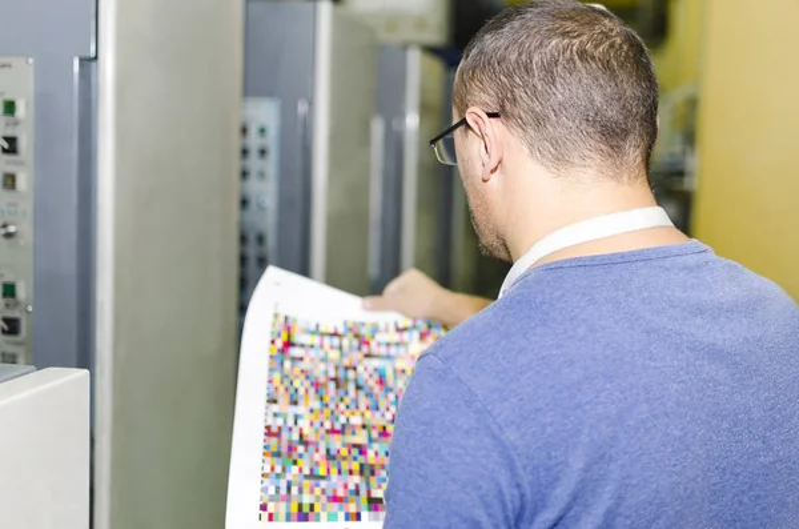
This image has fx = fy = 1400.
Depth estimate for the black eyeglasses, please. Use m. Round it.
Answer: 2.1
